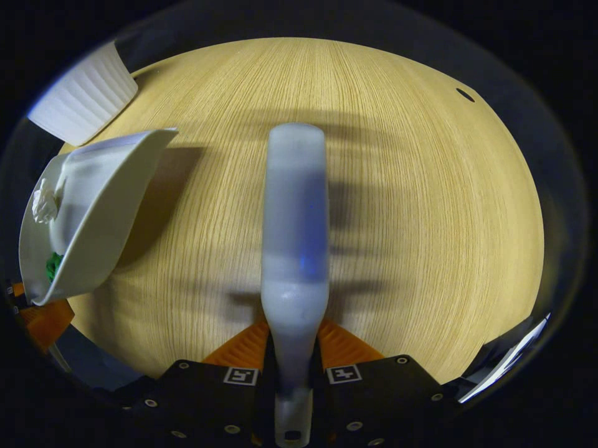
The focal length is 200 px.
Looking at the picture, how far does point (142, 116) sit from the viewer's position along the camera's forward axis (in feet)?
0.518

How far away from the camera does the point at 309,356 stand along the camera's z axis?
0.089m

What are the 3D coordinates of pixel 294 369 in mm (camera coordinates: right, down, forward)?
(-1, 96, 87)

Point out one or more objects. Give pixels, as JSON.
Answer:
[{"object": "small broom", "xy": [295, 224]}, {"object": "bin", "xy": [85, 103]}, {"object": "raised dustpan", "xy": [91, 211]}]

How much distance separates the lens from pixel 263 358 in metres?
0.078

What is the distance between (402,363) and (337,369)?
0.104 feet

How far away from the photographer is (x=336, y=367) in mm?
66

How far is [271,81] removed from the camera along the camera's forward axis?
168 mm

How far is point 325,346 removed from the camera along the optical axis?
9.1cm

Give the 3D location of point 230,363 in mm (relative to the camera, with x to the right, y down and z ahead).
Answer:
(-32, 78, 71)

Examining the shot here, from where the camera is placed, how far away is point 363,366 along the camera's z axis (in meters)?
0.063

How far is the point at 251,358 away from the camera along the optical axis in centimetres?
7.7
